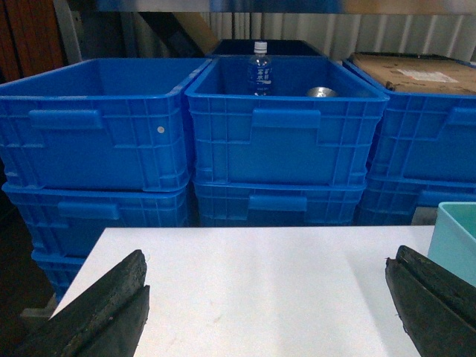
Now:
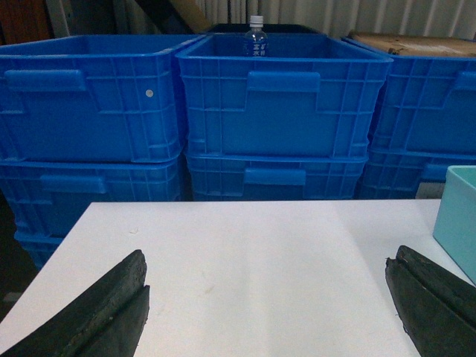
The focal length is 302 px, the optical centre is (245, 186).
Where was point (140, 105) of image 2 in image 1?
[152, 140]
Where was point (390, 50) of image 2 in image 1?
[388, 84]
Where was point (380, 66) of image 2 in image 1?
[377, 104]
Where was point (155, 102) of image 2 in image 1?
[165, 137]
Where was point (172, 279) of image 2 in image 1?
[182, 307]
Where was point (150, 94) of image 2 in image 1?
[161, 131]
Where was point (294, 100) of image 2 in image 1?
[296, 134]
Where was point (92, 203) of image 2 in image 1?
[107, 228]
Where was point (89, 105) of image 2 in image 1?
[105, 140]
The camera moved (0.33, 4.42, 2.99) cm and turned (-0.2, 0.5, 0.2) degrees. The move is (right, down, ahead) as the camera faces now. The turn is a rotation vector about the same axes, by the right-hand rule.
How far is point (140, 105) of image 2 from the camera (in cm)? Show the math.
Same point in image 1: (152, 140)
Lens distortion: small
With the camera's turn undone = (152, 140) rotated by (0.2, -0.5, -0.2) degrees = (149, 139)
Parallax in y = 139 - 105 = 34 px
Pixels from centre = 139 - 186 = -47 px
Depth = (focal length * move down - pixels from centre * move ahead) / parallax = (302 * 4.42 - (-47) * 2.99) / 34 = (1334.84 - (-140.53)) / 34 = 1475.37 / 34 = 43.4 cm
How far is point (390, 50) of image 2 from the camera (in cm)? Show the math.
Same point in image 1: (388, 84)
Lens distortion: small
With the camera's turn undone = (388, 84) rotated by (0.2, -0.5, -0.2) degrees = (385, 83)
Parallax in y = 83 - 50 = 33 px
Pixels from centre = 83 - 186 = -103 px
Depth = (focal length * move down - pixels from centre * move ahead) / parallax = (302 * 4.42 - (-103) * 2.99) / 33 = (1334.84 - (-307.97)) / 33 = 1642.81 / 33 = 49.8 cm
